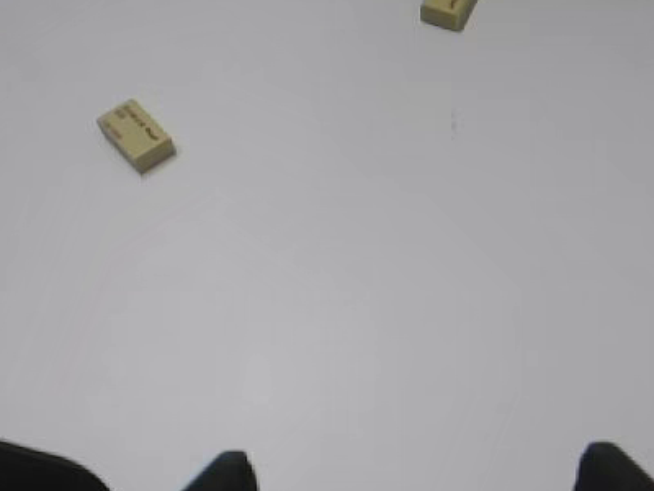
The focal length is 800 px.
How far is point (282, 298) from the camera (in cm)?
35.6
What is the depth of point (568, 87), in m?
0.413
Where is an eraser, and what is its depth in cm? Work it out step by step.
Location: (133, 131)
Edge pixels: (113, 109), (160, 161)
Apparent size = √((160 - 113)² + (161 - 109)²) = 70 px
Actual size ≈ 3.4 cm
Depth = focal length × actual size / apparent size = 800 × 3.4 / 70 = 38.9 cm
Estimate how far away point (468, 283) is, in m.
0.362
